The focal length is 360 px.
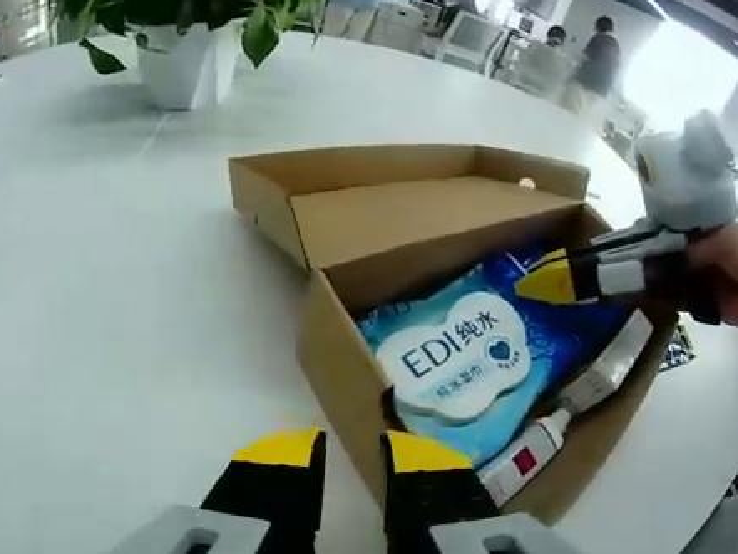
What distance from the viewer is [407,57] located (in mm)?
810

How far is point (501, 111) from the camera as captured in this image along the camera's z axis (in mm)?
703

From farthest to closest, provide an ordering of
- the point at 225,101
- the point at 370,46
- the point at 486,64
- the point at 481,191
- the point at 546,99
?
the point at 546,99 > the point at 486,64 > the point at 370,46 > the point at 225,101 > the point at 481,191

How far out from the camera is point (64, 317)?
185mm

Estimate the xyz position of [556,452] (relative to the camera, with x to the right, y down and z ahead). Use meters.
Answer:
(0.125, 0.117, 0.189)

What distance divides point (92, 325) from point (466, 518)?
0.25 m

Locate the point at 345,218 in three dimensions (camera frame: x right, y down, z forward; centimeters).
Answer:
(-1.6, -3.9, 23.6)

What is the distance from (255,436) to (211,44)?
1.360 ft

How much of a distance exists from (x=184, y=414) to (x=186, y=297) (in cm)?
8.7

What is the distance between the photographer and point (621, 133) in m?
3.20

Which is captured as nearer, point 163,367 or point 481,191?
point 163,367

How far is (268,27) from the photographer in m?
0.29

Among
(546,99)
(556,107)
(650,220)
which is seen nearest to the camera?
(650,220)

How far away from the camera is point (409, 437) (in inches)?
3.93

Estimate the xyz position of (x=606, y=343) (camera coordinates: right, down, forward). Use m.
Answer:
(0.190, 0.054, 0.232)

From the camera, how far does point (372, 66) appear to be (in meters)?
0.68

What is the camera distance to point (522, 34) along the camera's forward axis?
8.303 feet

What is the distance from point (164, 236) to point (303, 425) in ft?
0.62

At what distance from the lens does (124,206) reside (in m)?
0.26

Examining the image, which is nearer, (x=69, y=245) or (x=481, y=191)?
(x=69, y=245)

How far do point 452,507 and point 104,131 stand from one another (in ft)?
1.64

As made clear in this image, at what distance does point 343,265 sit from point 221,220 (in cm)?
16.8

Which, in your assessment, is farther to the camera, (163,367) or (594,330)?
(594,330)
